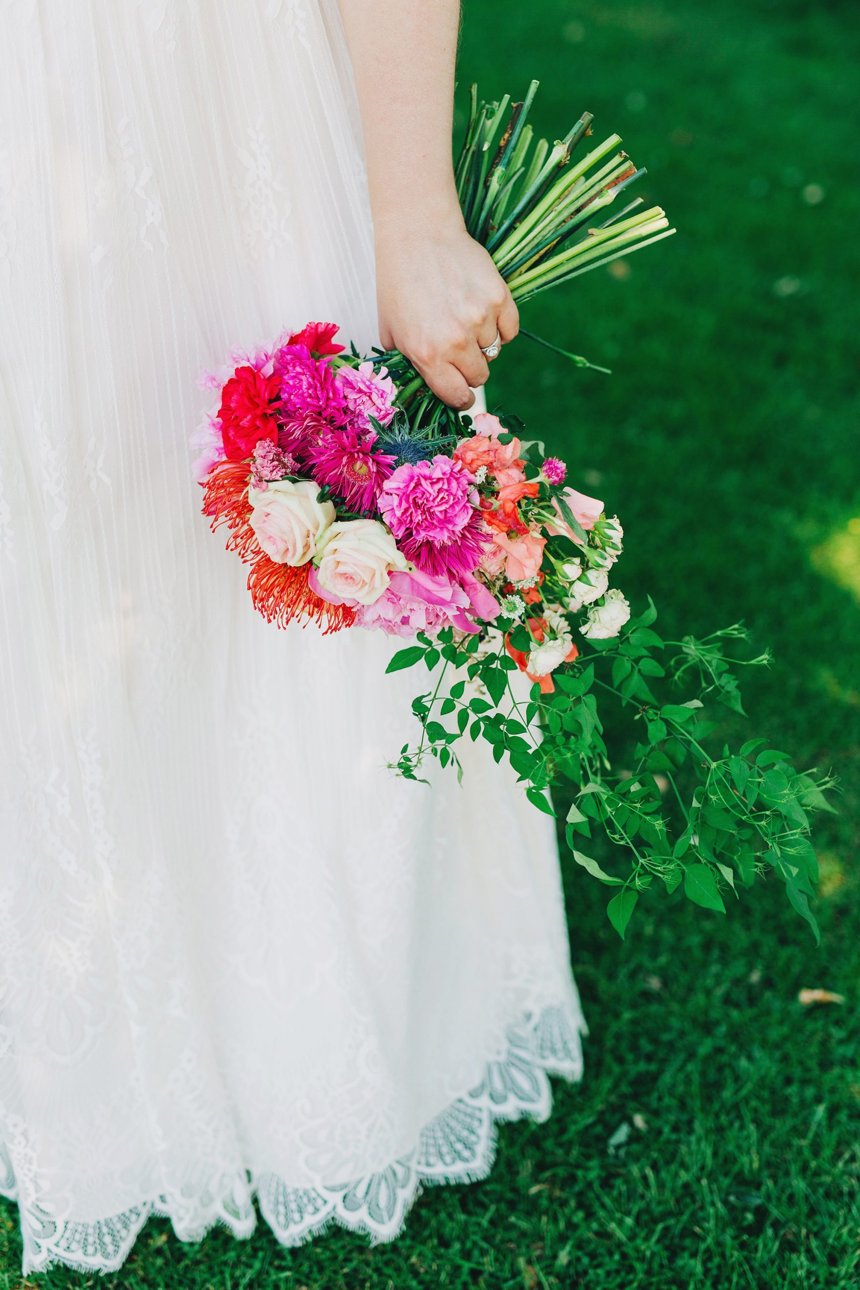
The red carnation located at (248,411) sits 95.8 centimetres from the camera.
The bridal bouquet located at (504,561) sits 99.4 centimetres from the camera.
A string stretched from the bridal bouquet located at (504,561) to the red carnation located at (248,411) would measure 18.6 centimetres.
